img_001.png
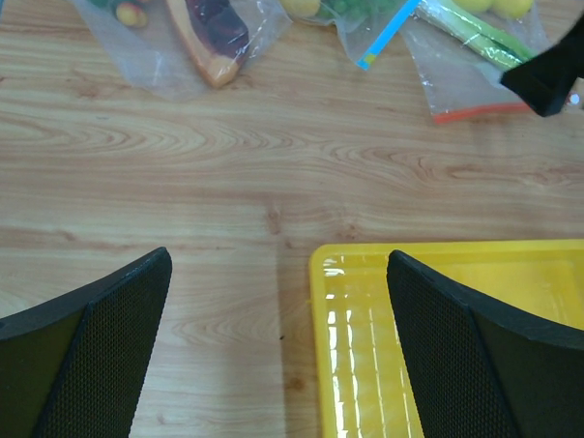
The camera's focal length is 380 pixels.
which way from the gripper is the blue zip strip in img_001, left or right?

right

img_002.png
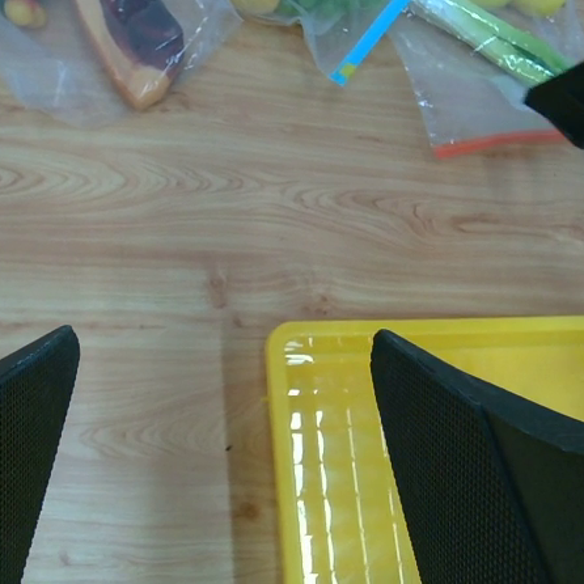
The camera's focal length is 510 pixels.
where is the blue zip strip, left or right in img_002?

right

